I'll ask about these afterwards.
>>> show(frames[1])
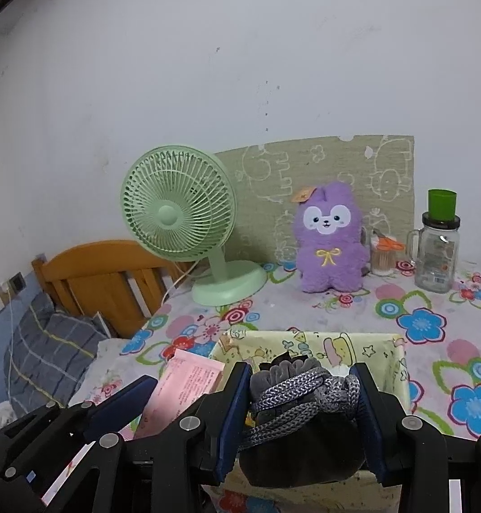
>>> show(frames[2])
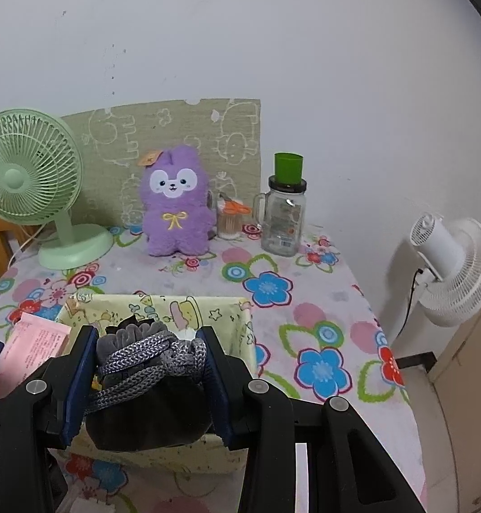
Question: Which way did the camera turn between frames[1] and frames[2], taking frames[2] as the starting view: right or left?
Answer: left

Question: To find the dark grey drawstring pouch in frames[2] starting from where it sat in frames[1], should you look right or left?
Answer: left

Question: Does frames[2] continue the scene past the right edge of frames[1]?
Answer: yes

